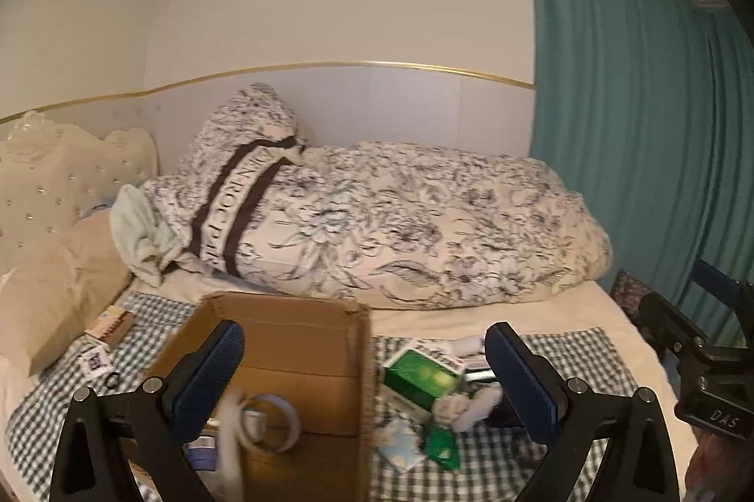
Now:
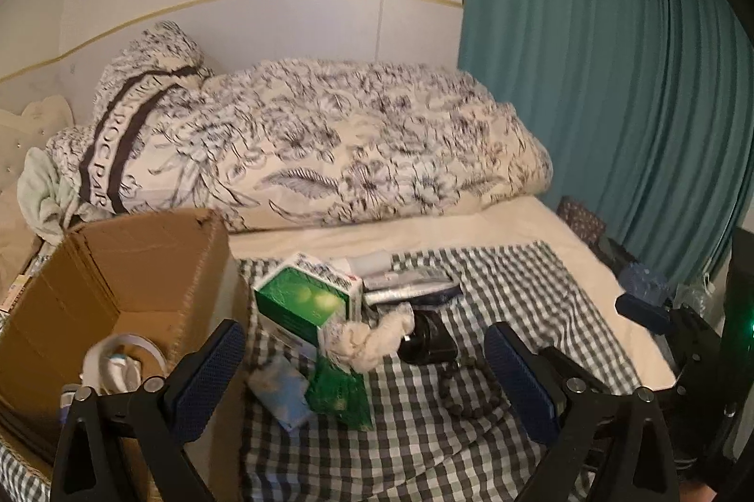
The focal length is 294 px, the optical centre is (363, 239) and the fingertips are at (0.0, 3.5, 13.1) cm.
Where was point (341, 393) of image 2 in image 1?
[445, 446]
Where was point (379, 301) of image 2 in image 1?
[476, 379]
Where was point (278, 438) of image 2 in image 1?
[390, 479]
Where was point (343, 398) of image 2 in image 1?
[446, 450]
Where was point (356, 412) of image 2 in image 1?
[452, 460]
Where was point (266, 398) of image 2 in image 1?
[386, 449]
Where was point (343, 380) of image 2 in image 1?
[446, 437]
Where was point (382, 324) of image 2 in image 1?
[477, 397]
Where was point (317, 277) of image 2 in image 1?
[434, 360]
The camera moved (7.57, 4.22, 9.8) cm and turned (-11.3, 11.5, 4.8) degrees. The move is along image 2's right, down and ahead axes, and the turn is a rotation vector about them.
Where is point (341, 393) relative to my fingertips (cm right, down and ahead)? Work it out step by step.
Match in image 1: (445, 446)
Lens distortion: too large to triangulate
Depth ~ 23.9 cm
Right of the camera ~ -2.0 cm
Down from the camera ~ 13.8 cm
Offset = (right, down, depth) - fingertips = (-2.0, 13.8, 23.9) - (0.0, 3.5, 13.1) = (-2.0, 10.3, 10.8) cm
Between the fingers? no
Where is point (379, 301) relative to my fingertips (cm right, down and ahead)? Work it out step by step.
Match in image 1: (476, 379)
Lens distortion: too large to triangulate
Depth ~ 31.4 cm
Right of the camera = (x - centre x) * depth / focal length = (379 - 363) * 31.4 / 294 = 1.7 cm
Down from the camera = (y - centre y) * depth / focal length = (301 - 239) * 31.4 / 294 = 6.6 cm
Offset = (right, down, depth) - fingertips = (1.7, 6.6, 31.4) - (0.0, 3.5, 13.1) = (1.7, 3.1, 18.3) cm
Between the fingers? no
